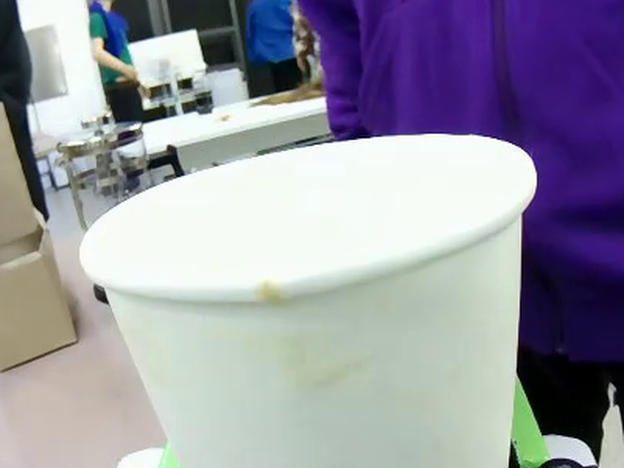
**Is the point at <97, 5> further away from the camera than the point at <240, 120>?**
Yes

**Is the point at <45, 59> further away from the camera than the point at <8, 313>?**
Yes

**Is the point at <47, 33> further away from the camera than the point at <41, 395>?**
Yes

